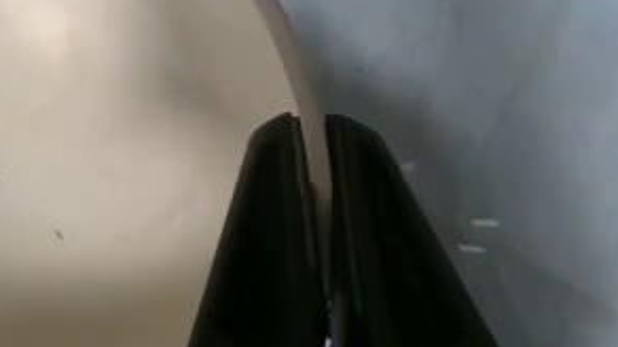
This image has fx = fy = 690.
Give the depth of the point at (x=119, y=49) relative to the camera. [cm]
15.8 cm
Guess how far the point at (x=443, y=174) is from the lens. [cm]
64.2 cm
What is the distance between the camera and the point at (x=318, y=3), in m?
0.644 m
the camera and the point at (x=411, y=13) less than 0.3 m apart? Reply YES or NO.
NO
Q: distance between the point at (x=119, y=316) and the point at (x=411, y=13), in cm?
51.5 cm
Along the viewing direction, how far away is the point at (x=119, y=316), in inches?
6.4 in
